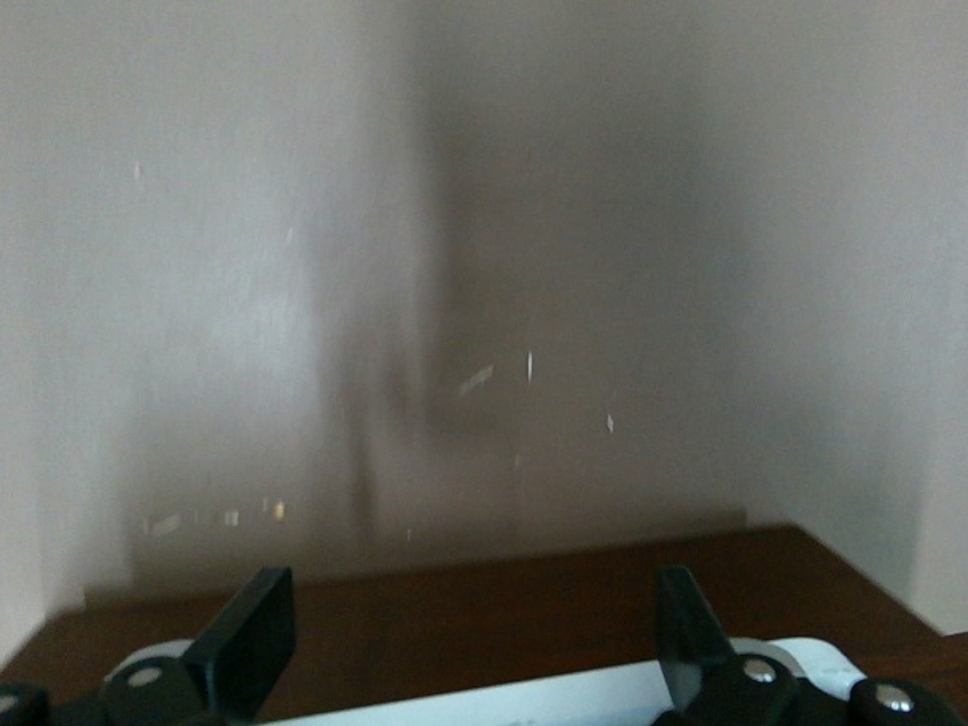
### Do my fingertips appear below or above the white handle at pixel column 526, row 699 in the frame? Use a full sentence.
In the frame, the fingertips are above the white handle at pixel column 526, row 699.

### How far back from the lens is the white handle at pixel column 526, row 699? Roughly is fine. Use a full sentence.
The white handle at pixel column 526, row 699 lies at roughly 176 millimeters from the camera.

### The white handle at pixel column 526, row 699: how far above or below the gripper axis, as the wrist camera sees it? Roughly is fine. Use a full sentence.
The up/down offset of the white handle at pixel column 526, row 699 from the tool axis, in the end effector's frame, is 39 millimeters down.

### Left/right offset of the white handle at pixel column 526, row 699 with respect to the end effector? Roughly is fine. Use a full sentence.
The arm's lateral step to align the jaws with the white handle at pixel column 526, row 699 is 14 millimeters right.

